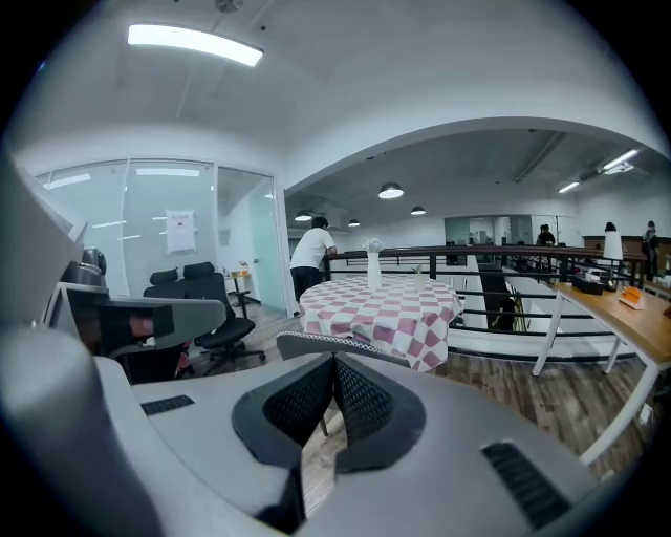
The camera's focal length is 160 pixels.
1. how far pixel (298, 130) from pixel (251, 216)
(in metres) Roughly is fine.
about 1.8 meters
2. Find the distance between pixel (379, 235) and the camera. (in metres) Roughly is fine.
about 6.2 meters
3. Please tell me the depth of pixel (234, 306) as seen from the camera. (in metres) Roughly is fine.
about 3.3 meters
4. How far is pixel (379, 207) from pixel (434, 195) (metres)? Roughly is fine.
about 2.1 meters
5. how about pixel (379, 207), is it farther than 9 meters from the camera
no
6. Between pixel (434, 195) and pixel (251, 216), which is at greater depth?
pixel (434, 195)
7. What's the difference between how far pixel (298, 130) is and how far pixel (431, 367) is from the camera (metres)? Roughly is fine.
about 1.4 meters
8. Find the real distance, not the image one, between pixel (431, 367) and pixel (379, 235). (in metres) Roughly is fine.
about 6.1 meters
